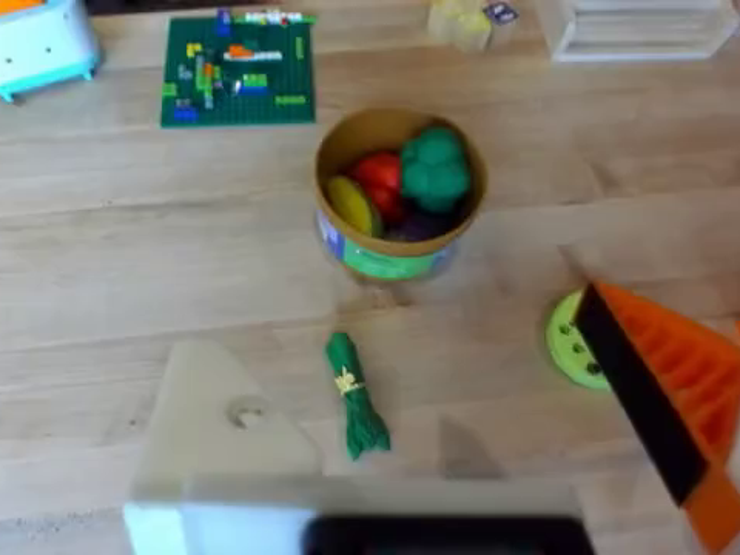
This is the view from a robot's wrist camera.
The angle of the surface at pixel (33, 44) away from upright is 0 deg.
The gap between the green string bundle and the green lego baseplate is 264 millimeters.
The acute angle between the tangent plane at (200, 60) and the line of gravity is 86 deg.
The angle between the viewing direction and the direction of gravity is 28 deg.
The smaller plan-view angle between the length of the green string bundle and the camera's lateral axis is 75 deg.
